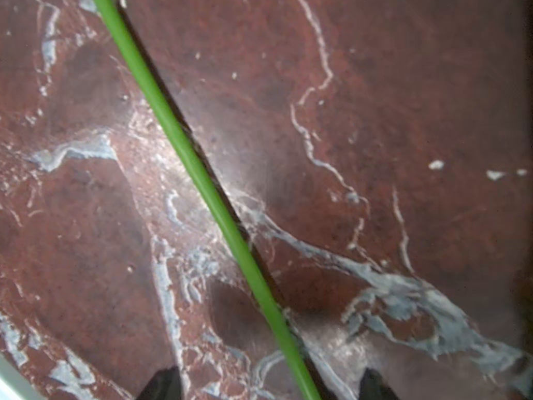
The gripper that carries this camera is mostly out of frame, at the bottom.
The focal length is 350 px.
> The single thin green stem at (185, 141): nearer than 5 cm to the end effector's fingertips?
No.
